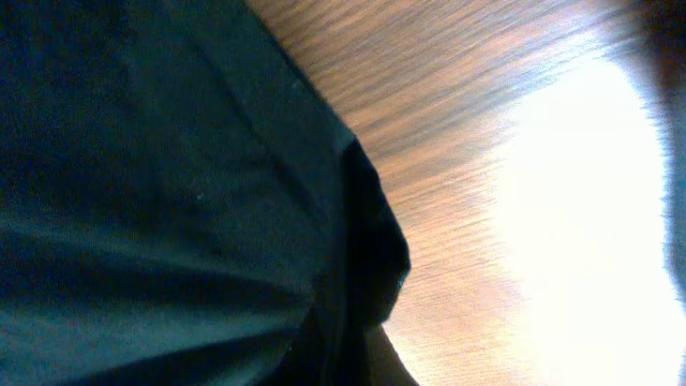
Relative to the camera, point column 447, row 82 sits at a depth of 9 cm.
distance from point column 550, row 52 to point column 28, row 213 is roughly 16 cm
The distance between the lens and point column 203, row 347 is 14 cm.
The distance from the camera to point column 28, row 213 comes out to 12 cm.
